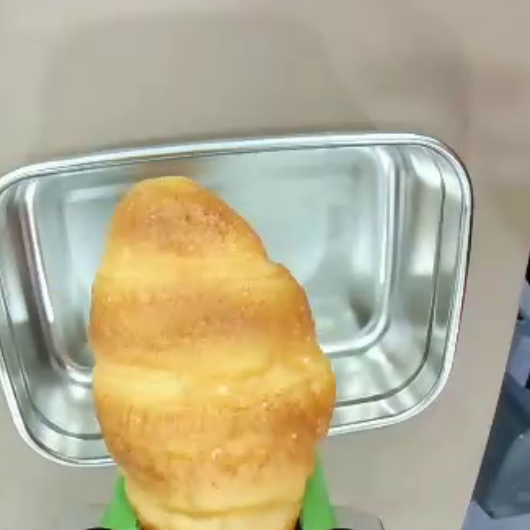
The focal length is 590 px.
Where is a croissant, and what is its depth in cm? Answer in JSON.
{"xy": [212, 384], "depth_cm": 10.5}
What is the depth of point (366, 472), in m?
0.338
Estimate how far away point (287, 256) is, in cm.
26.7
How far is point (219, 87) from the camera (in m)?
0.232
